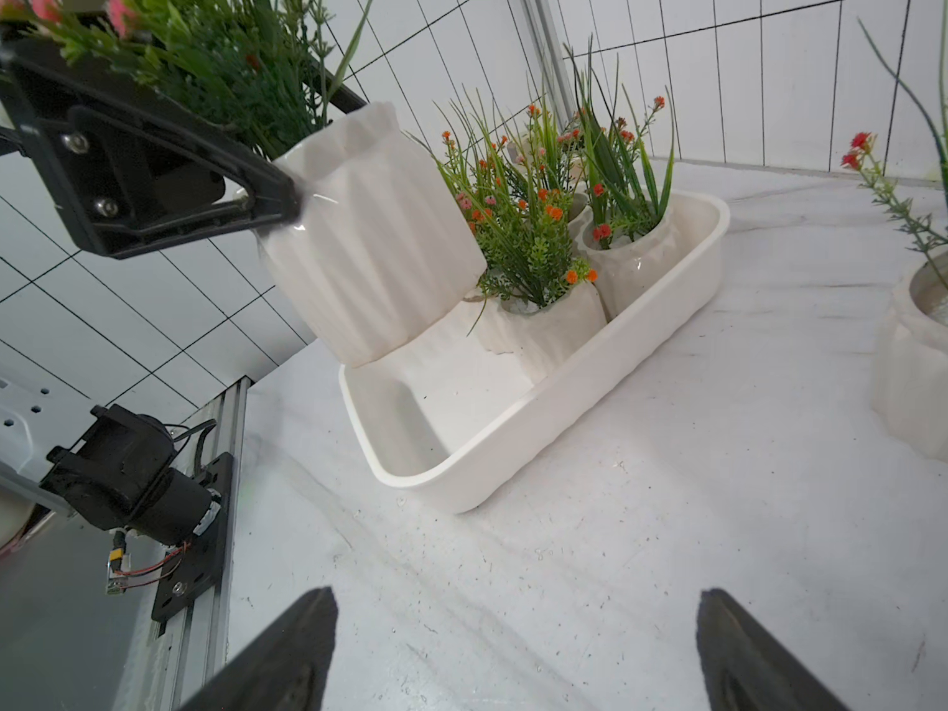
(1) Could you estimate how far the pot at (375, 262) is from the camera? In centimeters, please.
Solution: 17.3 centimetres
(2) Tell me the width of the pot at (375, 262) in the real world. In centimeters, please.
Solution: 8.2 centimetres
